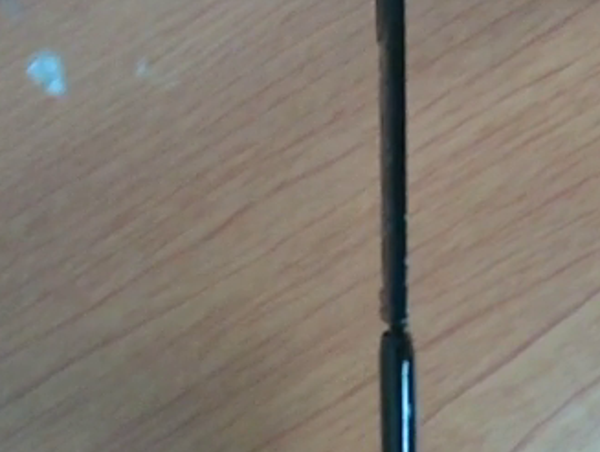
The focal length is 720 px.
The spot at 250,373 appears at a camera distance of 0.13 meters.
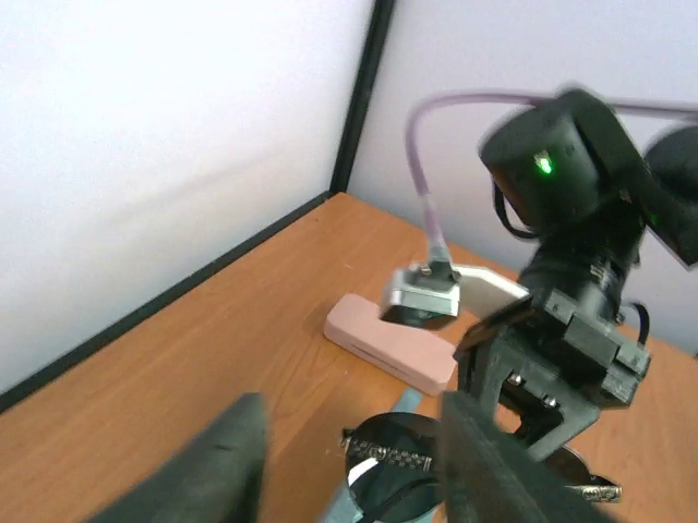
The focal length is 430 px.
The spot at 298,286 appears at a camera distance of 0.61 meters.
